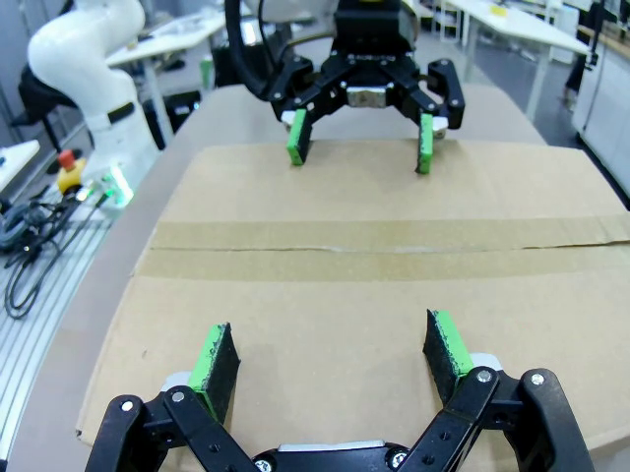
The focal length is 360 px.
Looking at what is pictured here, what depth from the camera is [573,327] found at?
0.447ft

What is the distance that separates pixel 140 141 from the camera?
57.3cm

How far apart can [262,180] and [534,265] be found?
0.595ft

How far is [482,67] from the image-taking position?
10.449ft

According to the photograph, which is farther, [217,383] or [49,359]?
[49,359]

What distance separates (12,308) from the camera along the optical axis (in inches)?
17.93

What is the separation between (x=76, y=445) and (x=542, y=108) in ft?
11.113

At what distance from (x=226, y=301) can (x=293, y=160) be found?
12.1 cm

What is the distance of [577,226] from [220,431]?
235mm

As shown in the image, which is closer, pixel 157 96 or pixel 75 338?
pixel 75 338

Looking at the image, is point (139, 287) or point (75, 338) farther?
point (75, 338)

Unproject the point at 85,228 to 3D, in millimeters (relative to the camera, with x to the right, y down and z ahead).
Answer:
(-441, -30, 585)

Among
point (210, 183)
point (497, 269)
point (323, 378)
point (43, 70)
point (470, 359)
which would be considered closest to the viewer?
point (470, 359)

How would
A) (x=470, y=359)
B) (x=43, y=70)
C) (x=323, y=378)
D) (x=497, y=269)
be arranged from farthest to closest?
(x=43, y=70), (x=497, y=269), (x=323, y=378), (x=470, y=359)

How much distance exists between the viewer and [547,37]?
1196mm

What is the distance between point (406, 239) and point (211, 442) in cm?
15.3

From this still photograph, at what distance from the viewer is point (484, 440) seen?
4.28 inches

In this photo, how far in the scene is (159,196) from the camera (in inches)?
16.39

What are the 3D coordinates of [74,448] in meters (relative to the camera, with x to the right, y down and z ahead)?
(-0.192, 0.163, 0.203)

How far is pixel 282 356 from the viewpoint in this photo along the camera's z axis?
0.145m

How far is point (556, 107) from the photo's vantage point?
2.511 metres

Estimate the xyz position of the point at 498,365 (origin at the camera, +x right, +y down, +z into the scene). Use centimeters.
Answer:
(5.7, 3.8, 9.7)

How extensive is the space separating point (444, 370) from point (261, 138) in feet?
1.481
